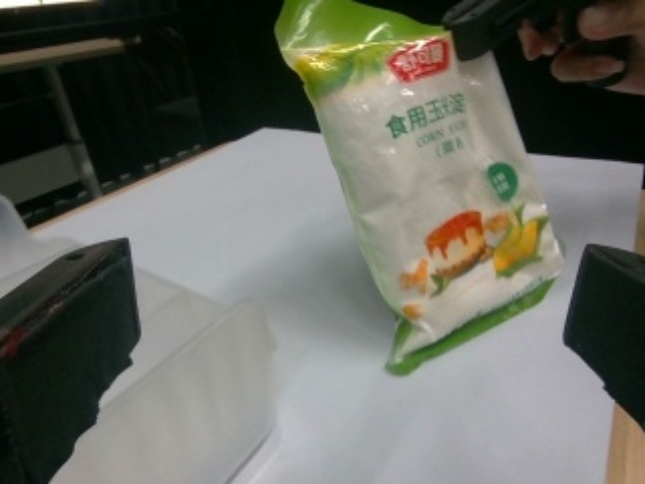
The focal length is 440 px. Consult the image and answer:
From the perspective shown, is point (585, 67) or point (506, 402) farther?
point (585, 67)

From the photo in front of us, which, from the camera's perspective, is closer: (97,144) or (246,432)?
(246,432)

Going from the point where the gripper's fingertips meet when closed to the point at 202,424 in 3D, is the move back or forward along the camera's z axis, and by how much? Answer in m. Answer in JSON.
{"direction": "forward", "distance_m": 0.047}

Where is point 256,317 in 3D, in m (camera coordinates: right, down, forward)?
(-0.025, 0.029, 0.167)

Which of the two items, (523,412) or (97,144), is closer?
(523,412)

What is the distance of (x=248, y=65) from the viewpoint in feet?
4.020

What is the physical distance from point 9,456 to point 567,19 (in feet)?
1.028

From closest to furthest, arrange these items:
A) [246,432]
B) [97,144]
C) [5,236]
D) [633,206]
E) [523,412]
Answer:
1. [246,432]
2. [523,412]
3. [5,236]
4. [633,206]
5. [97,144]

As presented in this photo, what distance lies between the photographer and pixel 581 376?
0.765 ft

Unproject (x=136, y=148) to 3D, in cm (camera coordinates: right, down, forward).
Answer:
(-96.3, -48.3, 222.3)

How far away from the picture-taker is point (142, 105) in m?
2.187

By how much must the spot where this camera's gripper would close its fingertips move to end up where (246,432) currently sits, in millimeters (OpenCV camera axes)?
(-40, 76, 77)

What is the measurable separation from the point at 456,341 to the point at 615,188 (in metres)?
0.278

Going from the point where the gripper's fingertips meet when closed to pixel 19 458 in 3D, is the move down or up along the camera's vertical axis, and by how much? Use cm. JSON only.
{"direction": "down", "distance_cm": 2.1}

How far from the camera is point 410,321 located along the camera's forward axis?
0.807 feet

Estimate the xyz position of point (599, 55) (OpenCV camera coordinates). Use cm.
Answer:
(17.8, -12.0, 28.5)

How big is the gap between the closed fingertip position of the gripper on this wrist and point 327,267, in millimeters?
230

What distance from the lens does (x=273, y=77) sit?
1.178m

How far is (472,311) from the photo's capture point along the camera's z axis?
0.845 feet

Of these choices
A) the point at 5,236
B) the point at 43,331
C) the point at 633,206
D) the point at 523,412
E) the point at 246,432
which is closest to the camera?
the point at 43,331

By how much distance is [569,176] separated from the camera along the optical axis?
0.455 m

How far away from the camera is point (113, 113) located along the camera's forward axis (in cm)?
209.0

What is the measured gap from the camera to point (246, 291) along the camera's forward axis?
325 mm

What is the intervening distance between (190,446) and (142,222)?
1.078 feet

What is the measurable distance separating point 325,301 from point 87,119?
6.917 ft

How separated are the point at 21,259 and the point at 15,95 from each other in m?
1.749

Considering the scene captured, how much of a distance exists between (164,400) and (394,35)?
20.4 centimetres
